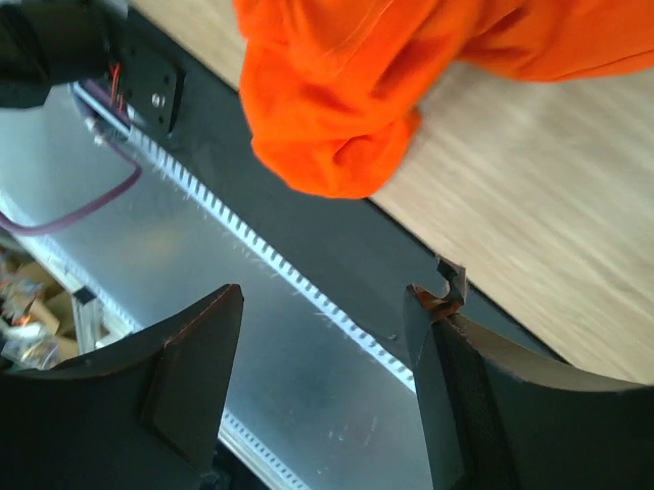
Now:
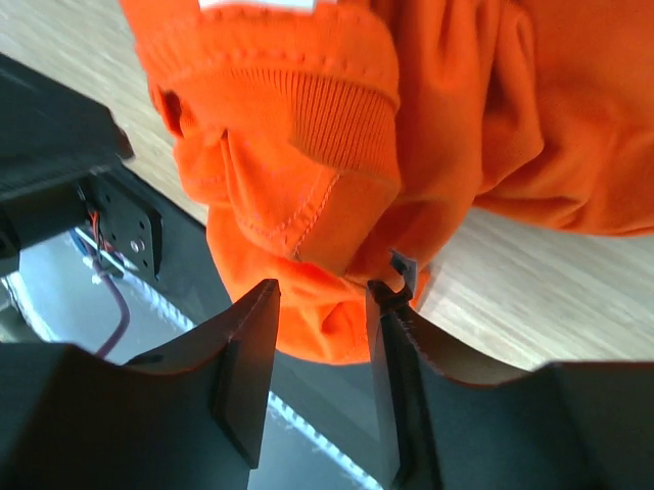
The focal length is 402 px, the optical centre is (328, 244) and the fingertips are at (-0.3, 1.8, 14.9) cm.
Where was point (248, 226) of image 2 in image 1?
[305, 53]
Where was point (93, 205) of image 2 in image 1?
[116, 58]
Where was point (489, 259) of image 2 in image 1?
[464, 105]
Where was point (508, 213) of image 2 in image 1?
[480, 63]
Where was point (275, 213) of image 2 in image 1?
[327, 39]
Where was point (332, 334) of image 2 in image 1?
[341, 166]
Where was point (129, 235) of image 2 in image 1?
[150, 89]
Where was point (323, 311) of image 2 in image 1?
[337, 145]
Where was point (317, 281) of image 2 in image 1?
[342, 113]
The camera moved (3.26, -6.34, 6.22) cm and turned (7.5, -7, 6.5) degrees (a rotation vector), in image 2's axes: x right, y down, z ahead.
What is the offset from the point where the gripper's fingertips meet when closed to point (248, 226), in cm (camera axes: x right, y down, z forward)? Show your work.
In image 1: (305, 53)
Lens distortion: small
Without the rotation = (305, 53) rotated by (-7.5, 7, -6.5) degrees = (337, 115)
Disparity in y = 115 - 226 = -111 px
Pixels from centre = 115 - 244 = -129 px
Depth = (focal length · move down - pixels from centre · move ahead) / disparity = (402 · (-6.34) - (-129) · 6.22) / (-111) = (-2548.68 - (-802.38)) / (-111) = -1746.3 / (-111) = 15.7 cm
Right of the camera = (x - centre x) · depth / focal length = (248 - 328) · 15.7 / 402 = -3.1 cm
Down from the camera = (y - centre y) · depth / focal length = (226 - 244) · 15.7 / 402 = -0.7 cm
Offset = (right, down, depth) - fingertips = (-3.1, -0.7, 15.7) - (-0.3, 1.8, 14.9) = (-2.8, -2.5, 0.8) cm
Would closing now pinch that exact spot? no
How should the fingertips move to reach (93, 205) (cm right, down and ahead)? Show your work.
In image 1: (116, 58)
Lens distortion: small
Without the rotation = (116, 58) rotated by (-7.5, 7, -6.5) degrees = (168, 146)
Disparity in x = 168 - 93 = 75 px
Pixels from centre = 168 - 328 = -160 px
Depth = (focal length · move right - pixels from centre · move ahead) / disparity = (402 · 3.26 - (-160) · 6.22) / 75 = (1310.52 - (-995.2)) / 75 = 2305.72 / 75 = 30.7 cm
Right of the camera ≈ -18.2 cm
Down from the camera ≈ -3.0 cm
Offset = (right, down, depth) - fingertips = (-18.2, -3.0, 30.7) - (-0.3, 1.8, 14.9) = (-17.9, -4.8, 15.8) cm
Would closing now pinch that exact spot? no
